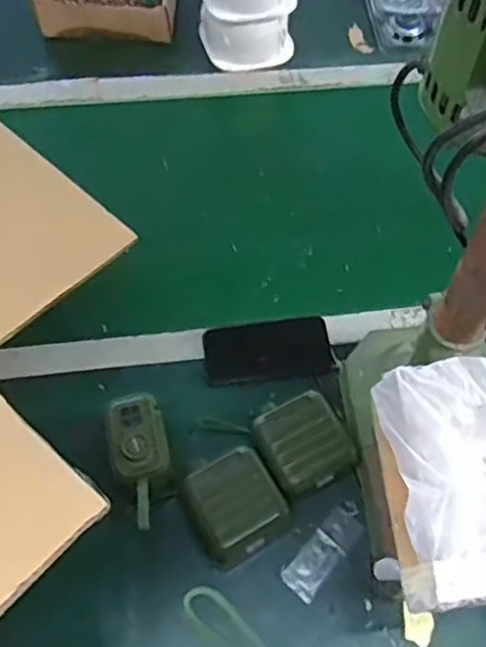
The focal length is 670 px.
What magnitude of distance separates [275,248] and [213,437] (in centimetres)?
27.3

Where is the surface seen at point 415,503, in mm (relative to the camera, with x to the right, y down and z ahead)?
(127, 133, 490)

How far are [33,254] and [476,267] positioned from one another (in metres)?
0.351

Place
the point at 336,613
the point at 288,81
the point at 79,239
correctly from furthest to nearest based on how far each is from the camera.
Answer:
the point at 288,81
the point at 336,613
the point at 79,239

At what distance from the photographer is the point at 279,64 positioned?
1053mm

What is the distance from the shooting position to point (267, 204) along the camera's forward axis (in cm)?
90.0

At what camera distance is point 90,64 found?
1.045 m

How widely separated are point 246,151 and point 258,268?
0.590 feet

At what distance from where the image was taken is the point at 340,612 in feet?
2.169

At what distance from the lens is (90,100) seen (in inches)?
39.51

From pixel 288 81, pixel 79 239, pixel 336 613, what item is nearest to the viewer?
pixel 79 239

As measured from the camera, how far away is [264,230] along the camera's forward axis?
2.903 ft

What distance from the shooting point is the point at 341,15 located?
109.7 cm

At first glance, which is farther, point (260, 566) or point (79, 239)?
point (260, 566)

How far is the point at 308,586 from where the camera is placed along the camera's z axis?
0.672m

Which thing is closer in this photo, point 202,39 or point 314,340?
point 314,340

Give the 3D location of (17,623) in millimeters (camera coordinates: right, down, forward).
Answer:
(-209, 278, 648)

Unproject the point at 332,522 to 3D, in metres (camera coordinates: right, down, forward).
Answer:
(0.095, 0.208, 0.701)

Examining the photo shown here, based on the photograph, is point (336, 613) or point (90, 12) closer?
point (336, 613)

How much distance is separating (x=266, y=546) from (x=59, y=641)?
210 mm

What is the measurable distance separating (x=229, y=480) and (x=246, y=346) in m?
0.165

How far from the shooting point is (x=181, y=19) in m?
1.075

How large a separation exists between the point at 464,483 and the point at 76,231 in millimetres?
370
